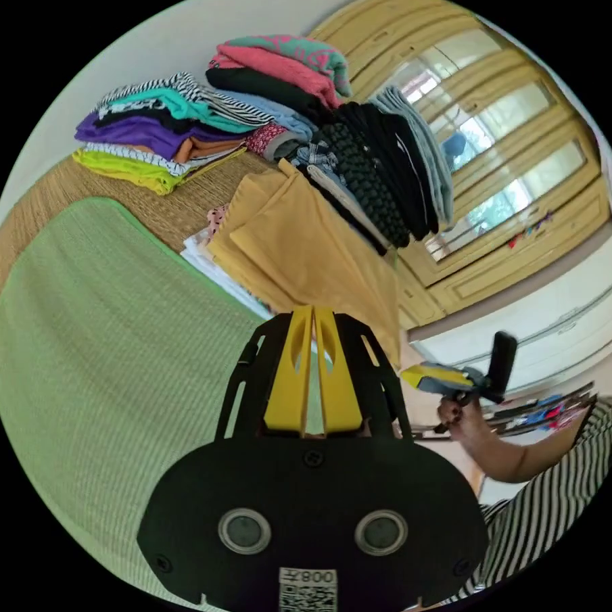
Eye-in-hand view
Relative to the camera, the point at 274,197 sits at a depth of 9.2 inches.
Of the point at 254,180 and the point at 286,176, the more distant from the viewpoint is the point at 286,176.
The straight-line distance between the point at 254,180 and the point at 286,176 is 2.6 inches.
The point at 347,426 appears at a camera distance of 2.3 inches.
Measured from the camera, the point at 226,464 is 1.6 inches away.
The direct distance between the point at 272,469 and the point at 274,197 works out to 10.8 inches.
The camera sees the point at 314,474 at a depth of 1.6 inches.
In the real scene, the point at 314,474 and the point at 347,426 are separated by 0.9 inches, point to point.
